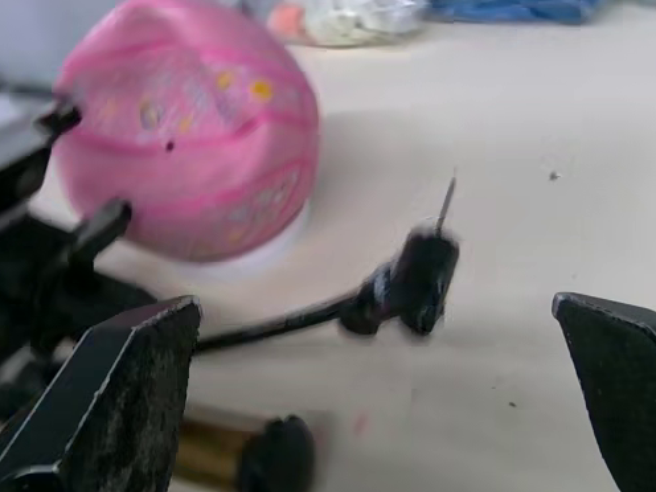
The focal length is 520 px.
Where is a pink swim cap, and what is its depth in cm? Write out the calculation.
Pixel: (196, 131)
Edges: (64, 65), (310, 188)
Size in the image = √((310 − 64)² + (188 − 65)²) = 275 px
True size ≈ 17.7 cm
Depth = focal length × true size / size in the image = 520 × 17.7 / 275 = 33.5 cm
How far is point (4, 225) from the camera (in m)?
0.233
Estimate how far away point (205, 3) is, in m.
0.289
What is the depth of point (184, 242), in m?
0.309
